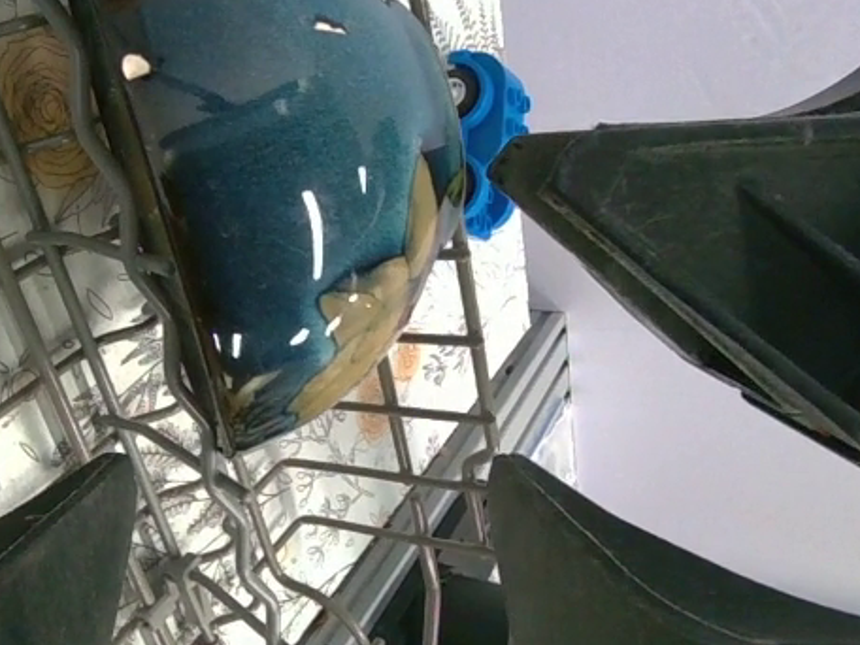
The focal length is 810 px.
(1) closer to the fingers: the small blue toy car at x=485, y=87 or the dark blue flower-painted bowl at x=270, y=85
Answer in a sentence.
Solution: The closer one is the dark blue flower-painted bowl.
